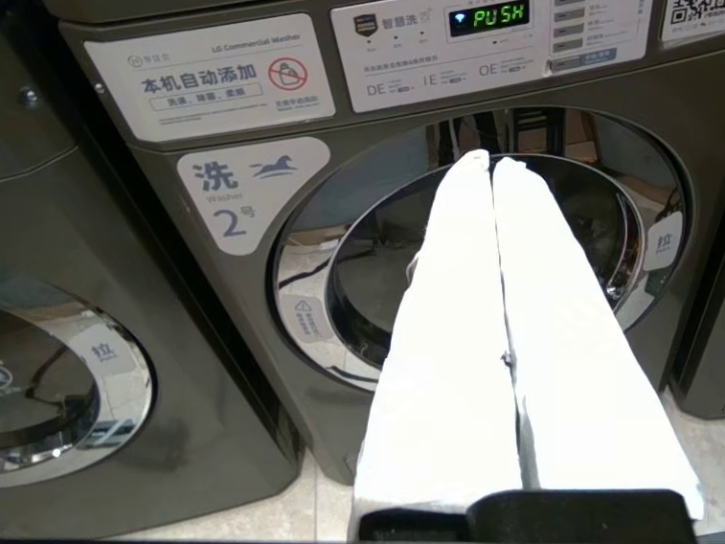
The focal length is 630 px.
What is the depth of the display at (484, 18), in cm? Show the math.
Real span ≈ 6.8 cm
Opposite edges: (449, 25), (528, 10)
Span in the image = √((528 − 449)² + (25 − 10)²) = 80 px
Depth = focal length × real span ÷ span in the image = 630 × 6.8 ÷ 80 = 53.5 cm
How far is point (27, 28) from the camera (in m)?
0.53
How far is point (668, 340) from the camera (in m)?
1.01
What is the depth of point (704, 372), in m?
1.09
